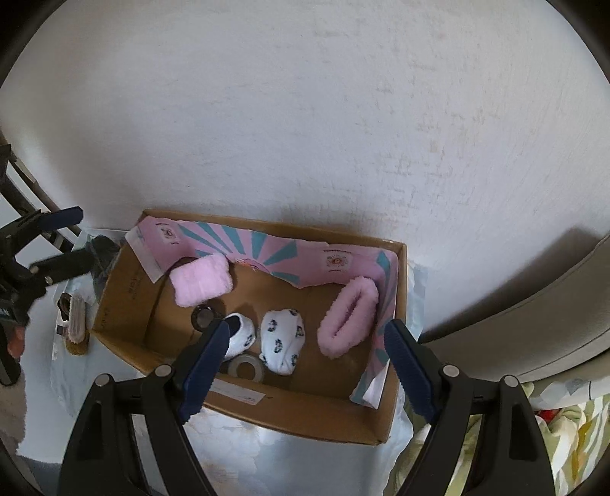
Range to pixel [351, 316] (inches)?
The camera is 9.1 inches from pixel [351, 316].

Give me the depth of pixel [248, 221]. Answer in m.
The depth is 0.234 metres.

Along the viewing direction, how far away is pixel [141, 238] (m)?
Estimated at 0.248 metres.

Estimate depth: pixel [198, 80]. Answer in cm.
Looks like 11.6 centimetres.

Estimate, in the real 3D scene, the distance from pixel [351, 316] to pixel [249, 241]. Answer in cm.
Around 13.1 centimetres.

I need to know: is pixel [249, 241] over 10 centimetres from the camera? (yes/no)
Yes.

